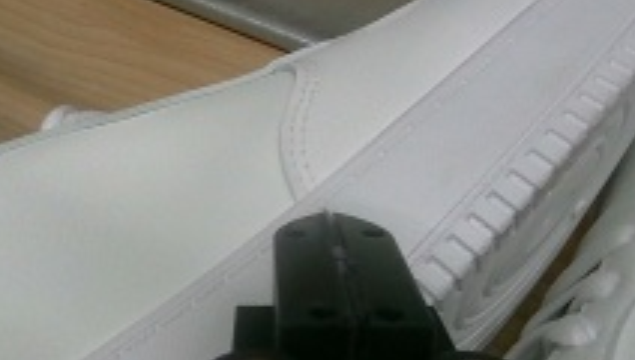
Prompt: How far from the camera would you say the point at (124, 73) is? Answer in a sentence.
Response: From the viewpoint of this photo, the point at (124, 73) is 27.8cm away.

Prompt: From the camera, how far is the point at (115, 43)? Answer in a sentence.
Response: The picture puts the point at (115, 43) at a depth of 29.2cm.

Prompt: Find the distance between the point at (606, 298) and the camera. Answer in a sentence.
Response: Relative to the camera, the point at (606, 298) sits at a depth of 14.5cm.

